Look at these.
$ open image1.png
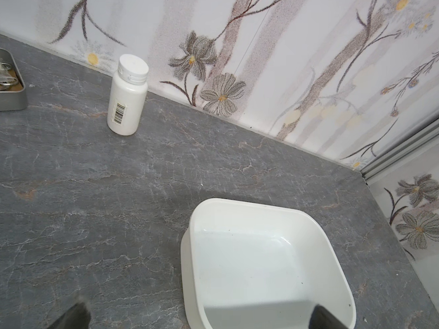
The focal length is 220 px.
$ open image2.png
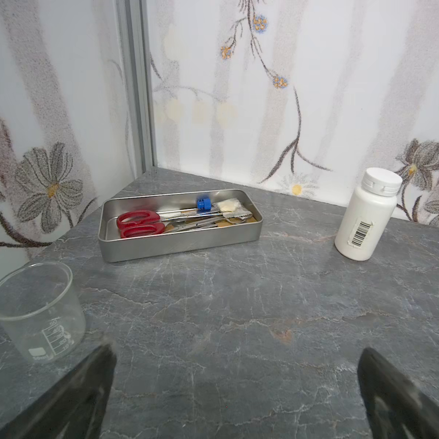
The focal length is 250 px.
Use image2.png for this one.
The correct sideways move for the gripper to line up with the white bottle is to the right.
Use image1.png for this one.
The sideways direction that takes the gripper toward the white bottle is left.
